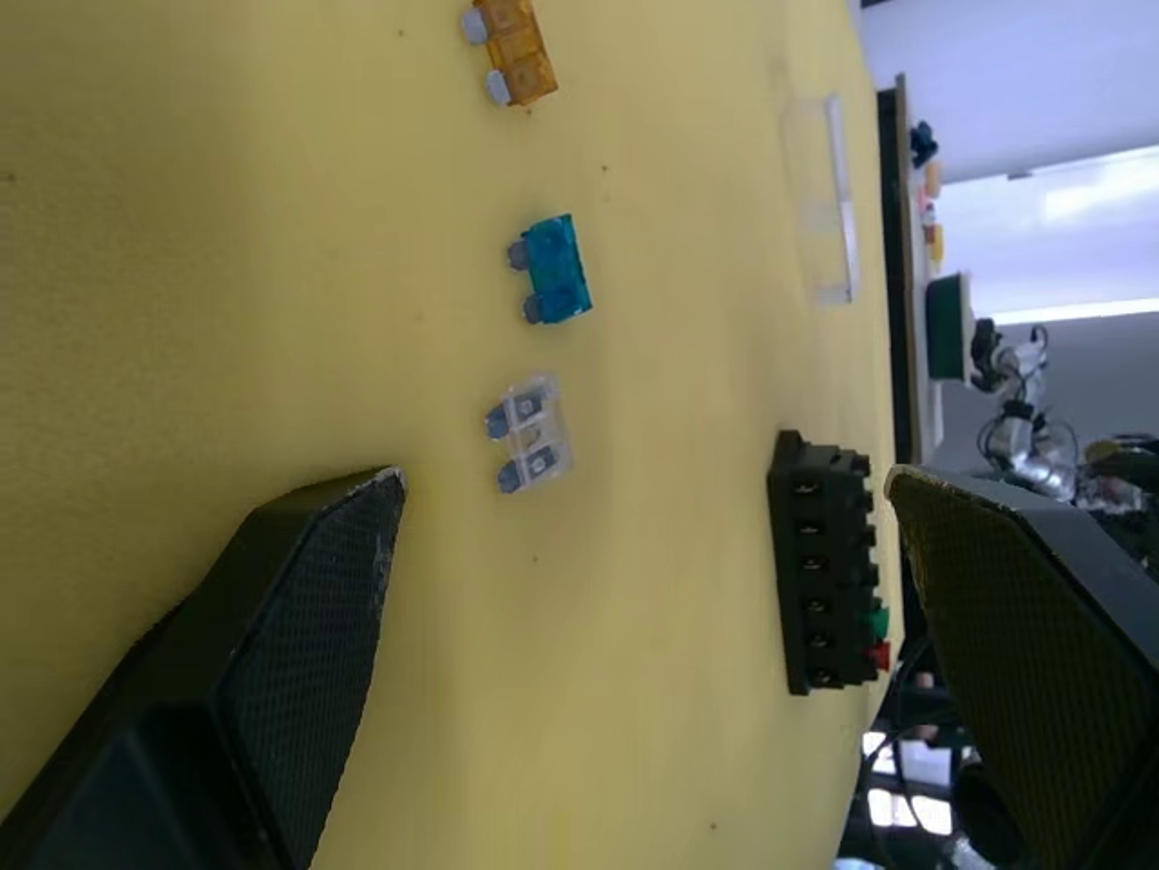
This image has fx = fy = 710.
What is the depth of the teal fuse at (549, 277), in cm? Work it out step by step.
Actual span: about 1.8 cm
Opposite edges: (537, 223), (560, 320)
Span in pixels = sqrt((560 - 537)^2 + (320 - 223)^2) = 100 px
Distance = focal length * actual span / span in pixels = 710 * 1.8 / 100 = 12.8 cm
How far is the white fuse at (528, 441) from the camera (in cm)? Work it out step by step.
Actual span: about 1.7 cm
Opposite edges: (517, 387), (538, 483)
Span in pixels = sqrt((538 - 517)^2 + (483 - 387)^2) = 98 px
Distance = focal length * actual span / span in pixels = 710 * 1.7 / 98 = 12.3 cm
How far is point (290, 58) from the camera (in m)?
0.084
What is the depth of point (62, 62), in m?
0.063
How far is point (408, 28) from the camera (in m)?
0.103
